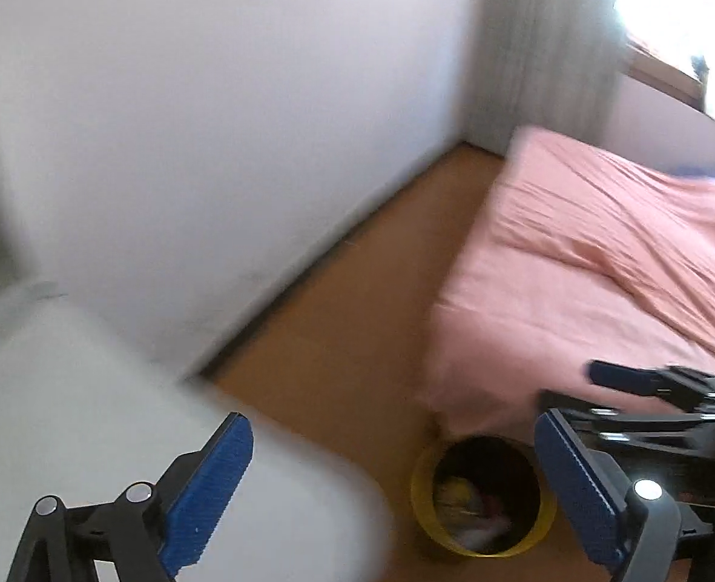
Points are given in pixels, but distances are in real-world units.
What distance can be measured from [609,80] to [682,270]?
1.934 meters

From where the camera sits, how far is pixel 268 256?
3.634 ft

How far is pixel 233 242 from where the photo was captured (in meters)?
0.940

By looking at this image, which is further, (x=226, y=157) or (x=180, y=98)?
(x=226, y=157)

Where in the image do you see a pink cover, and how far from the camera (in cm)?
(631, 284), 73.8 cm

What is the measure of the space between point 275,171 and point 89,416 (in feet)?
2.934

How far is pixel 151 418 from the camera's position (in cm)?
20.1

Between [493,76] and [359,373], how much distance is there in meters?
2.447

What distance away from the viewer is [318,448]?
0.871 metres

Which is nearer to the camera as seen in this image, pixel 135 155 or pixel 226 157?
pixel 135 155

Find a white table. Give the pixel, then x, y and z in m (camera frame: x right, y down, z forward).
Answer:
[86, 465], at (-0.173, 0.103, 0.167)

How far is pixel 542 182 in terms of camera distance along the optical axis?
1186mm

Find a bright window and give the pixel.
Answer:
[703, 11]

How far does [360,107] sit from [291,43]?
486mm

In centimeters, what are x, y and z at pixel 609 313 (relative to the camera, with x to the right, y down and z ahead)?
(54.1, 4.0, 66.9)

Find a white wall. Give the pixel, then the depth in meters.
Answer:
(207, 102), 0.670 meters

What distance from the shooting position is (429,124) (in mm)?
1979

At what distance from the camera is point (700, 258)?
957mm

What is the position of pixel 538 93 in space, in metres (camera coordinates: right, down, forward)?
(1.290, -1.485, 2.236)

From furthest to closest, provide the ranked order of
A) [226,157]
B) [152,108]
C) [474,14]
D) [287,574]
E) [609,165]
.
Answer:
[474,14]
[609,165]
[226,157]
[152,108]
[287,574]

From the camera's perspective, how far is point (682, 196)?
138.2cm
